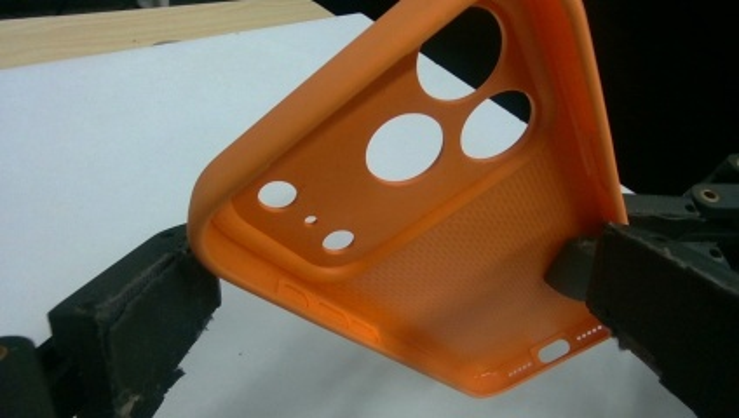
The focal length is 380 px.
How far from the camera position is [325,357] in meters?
0.19

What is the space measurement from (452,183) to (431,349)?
0.07 metres

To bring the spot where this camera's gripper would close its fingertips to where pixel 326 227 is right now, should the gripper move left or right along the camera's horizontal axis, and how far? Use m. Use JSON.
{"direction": "left", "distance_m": 0.019}

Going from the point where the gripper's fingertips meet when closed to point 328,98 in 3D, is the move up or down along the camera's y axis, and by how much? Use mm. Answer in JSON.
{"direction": "up", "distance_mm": 24}

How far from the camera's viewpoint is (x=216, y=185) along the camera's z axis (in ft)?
0.21

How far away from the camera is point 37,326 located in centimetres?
15.5

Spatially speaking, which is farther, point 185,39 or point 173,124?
point 185,39

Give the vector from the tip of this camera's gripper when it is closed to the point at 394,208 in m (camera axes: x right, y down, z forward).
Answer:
(-0.004, -0.008, -0.024)

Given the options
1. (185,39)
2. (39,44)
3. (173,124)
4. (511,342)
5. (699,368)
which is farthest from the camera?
(185,39)

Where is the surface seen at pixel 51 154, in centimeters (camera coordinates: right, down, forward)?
(-17.8, -3.1, 21.0)

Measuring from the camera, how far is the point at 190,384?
0.526ft

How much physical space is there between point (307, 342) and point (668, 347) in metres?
0.15

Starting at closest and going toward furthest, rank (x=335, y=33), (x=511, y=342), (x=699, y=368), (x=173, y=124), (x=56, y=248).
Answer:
(x=699, y=368) → (x=511, y=342) → (x=56, y=248) → (x=173, y=124) → (x=335, y=33)

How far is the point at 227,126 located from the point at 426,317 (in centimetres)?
21.5

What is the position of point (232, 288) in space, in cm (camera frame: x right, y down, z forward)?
(-7.0, 4.1, 19.4)

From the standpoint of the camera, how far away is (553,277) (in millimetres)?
111

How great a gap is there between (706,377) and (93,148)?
0.28m

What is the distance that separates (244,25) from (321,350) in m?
0.37

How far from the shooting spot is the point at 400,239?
0.10 meters

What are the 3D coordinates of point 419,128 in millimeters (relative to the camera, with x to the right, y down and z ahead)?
(46, -75, 352)

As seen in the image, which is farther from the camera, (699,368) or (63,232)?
(63,232)

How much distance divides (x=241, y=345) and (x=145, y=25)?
33.5 centimetres

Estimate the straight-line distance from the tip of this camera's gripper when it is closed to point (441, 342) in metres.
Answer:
0.04

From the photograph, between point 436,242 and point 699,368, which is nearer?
point 699,368

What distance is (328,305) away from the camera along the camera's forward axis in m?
0.10

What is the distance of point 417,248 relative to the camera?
98 millimetres

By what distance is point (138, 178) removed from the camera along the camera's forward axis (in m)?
0.22
